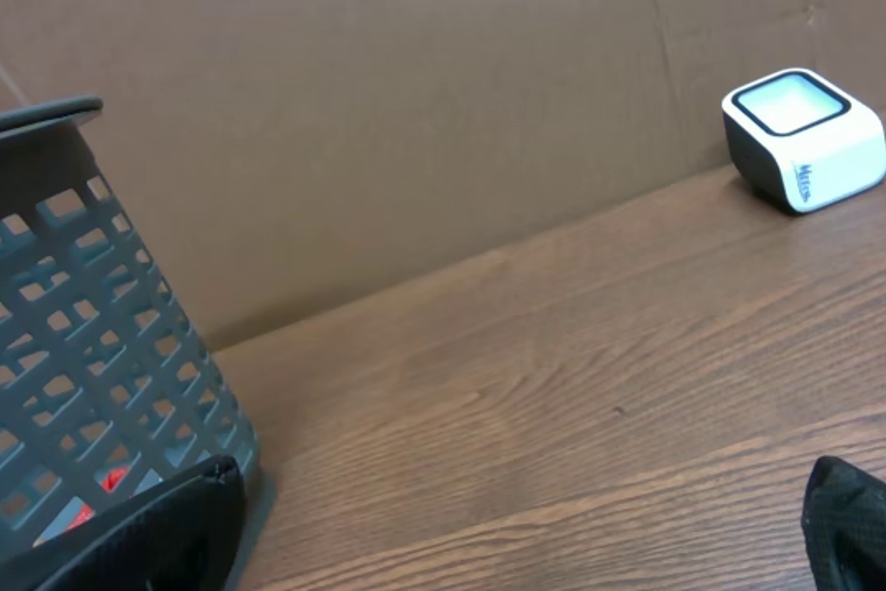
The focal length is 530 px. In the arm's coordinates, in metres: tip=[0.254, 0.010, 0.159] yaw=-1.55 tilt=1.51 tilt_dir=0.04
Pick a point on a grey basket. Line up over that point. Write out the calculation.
Grey basket: at (114, 409)
Where the gripper would land: below the image
Gap right in the image ≈ -0.228 m
Gap up in the image ≈ 0.137 m
Image right, in the arm's axes = (cos(yaw), sin(yaw)) = (cos(-1.55), sin(-1.55)) = (0.021, -1.000)
Image up, in the arm's axes = (-sin(yaw), cos(yaw)) = (1.000, 0.021)
Move = gap right × image right + gap up × image up = -0.228 × (0.021, -1.000) + 0.137 × (1.000, 0.021) = (0.132, 0.231) m
Target = tip + move = (0.254, 0.010) + (0.132, 0.231) = (0.386, 0.241) m
Distance to move = √(0.132² + 0.231²) = 0.266 m
Lined up already (within 0.02 m)? 0.266 ≥ 0.02, so no
